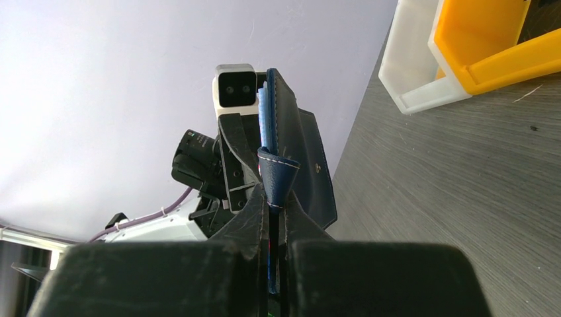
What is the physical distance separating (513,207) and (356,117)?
45.8cm

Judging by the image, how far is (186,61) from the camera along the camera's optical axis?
686 millimetres

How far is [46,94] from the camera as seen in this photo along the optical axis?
68.8 centimetres

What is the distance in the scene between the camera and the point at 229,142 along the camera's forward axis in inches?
10.49

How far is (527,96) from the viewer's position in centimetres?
24.9

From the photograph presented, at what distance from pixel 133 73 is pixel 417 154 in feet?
2.133

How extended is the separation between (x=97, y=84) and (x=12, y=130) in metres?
0.250

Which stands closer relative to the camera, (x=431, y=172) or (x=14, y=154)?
(x=431, y=172)

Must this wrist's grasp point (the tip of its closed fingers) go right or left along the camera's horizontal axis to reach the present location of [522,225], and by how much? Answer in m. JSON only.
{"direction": "right", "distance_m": 0.191}

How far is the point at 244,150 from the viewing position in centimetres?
25.7

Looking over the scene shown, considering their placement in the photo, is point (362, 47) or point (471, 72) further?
point (362, 47)

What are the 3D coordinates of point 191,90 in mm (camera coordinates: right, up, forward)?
(-224, 170, 706)

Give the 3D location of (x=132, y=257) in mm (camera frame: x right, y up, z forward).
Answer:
(-17, -11, 33)

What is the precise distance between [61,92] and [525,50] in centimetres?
86.6

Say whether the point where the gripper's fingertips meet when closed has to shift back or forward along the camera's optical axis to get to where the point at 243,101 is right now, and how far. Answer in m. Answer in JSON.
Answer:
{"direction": "forward", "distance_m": 0.167}

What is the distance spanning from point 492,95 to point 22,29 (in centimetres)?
90.9

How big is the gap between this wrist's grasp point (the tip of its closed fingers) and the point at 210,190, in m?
0.242

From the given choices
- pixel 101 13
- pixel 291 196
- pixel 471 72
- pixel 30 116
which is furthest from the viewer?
pixel 30 116

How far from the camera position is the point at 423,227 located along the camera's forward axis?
33.2 centimetres

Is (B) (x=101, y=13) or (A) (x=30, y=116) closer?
(B) (x=101, y=13)

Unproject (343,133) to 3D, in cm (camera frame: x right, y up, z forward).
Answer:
(16.1, 6.7, 75.1)

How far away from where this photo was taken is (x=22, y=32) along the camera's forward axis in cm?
64.6

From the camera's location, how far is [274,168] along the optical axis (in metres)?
0.109

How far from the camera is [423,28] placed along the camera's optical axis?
0.389m

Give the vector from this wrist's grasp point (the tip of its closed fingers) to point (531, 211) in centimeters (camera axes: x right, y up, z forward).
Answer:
(19.5, -2.3, 6.8)

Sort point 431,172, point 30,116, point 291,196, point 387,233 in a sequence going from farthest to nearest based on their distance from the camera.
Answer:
point 30,116, point 387,233, point 431,172, point 291,196

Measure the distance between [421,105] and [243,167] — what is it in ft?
0.780
